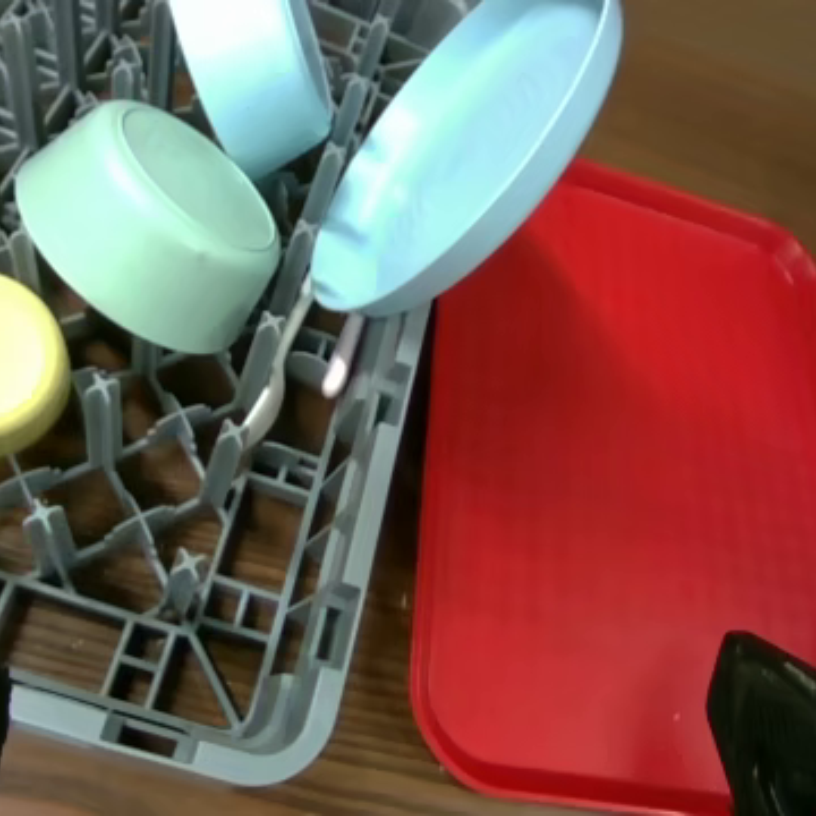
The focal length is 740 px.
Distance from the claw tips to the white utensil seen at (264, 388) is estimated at 25cm.
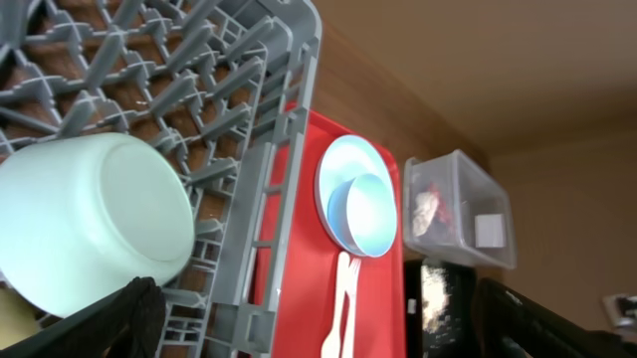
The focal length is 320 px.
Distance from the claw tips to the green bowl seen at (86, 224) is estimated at 13cm.
